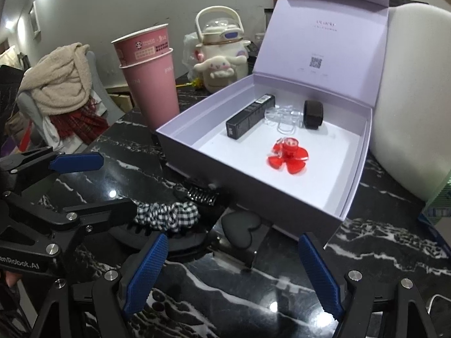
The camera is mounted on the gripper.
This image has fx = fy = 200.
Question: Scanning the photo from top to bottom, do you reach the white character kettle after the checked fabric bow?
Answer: No.

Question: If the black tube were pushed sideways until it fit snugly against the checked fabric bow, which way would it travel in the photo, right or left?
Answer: Left.

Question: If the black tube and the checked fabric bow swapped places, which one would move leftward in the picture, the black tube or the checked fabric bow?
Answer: The black tube.

